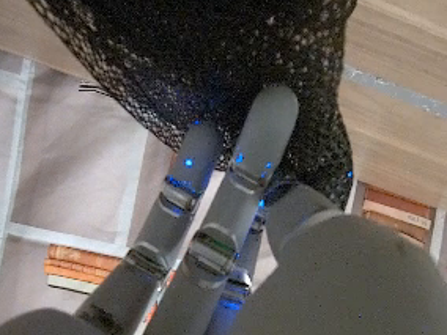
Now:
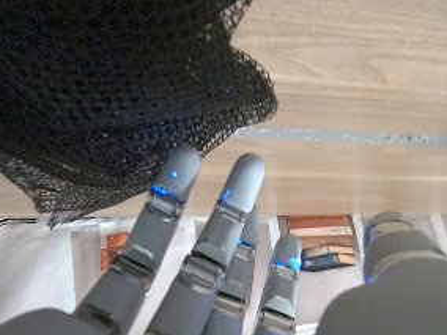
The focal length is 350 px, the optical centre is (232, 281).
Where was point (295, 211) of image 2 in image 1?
[377, 182]
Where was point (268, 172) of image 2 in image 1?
[367, 131]
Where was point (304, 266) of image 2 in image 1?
hidden
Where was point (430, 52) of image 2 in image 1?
out of view
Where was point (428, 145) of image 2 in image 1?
out of view
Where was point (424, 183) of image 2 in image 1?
out of view
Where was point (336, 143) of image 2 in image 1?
out of view
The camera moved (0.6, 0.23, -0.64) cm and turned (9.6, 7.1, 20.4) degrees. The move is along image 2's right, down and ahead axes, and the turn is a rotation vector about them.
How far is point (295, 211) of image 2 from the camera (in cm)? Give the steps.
Match in image 1: (377, 182)
Lens distortion: small, but non-square pixels can throw off triangulation
Estimated depth ≈ 60.6 cm
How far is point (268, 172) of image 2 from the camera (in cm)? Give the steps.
Match in image 1: (367, 131)
Lens distortion: small, but non-square pixels can throw off triangulation
Estimated depth ≈ 44.0 cm
